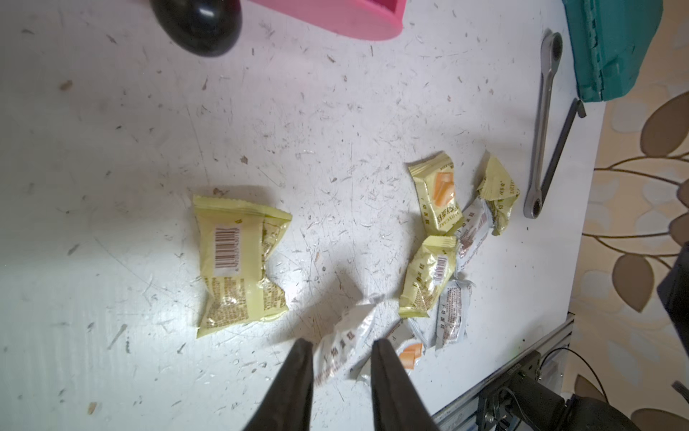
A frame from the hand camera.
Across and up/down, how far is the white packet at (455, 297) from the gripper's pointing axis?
right: 12.5 cm; down: 10.9 cm
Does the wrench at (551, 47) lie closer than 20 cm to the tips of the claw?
no
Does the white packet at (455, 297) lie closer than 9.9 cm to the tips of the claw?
no
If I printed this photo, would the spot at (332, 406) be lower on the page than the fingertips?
yes
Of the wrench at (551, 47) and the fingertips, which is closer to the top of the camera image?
the wrench at (551, 47)
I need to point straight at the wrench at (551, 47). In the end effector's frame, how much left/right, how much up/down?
right: 26.9 cm; up: 12.9 cm
